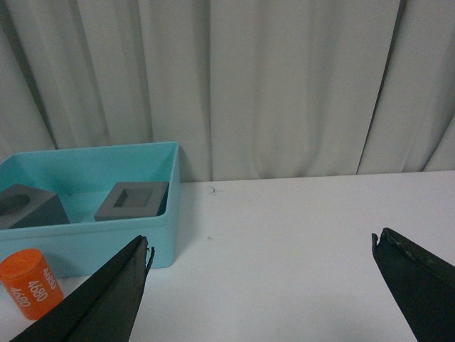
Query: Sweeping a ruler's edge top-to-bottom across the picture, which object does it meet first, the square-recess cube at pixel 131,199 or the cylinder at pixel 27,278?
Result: The square-recess cube.
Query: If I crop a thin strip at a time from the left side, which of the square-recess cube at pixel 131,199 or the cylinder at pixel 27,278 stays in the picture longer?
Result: The square-recess cube.
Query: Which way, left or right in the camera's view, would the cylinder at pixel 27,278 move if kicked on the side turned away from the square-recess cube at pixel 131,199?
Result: Right.
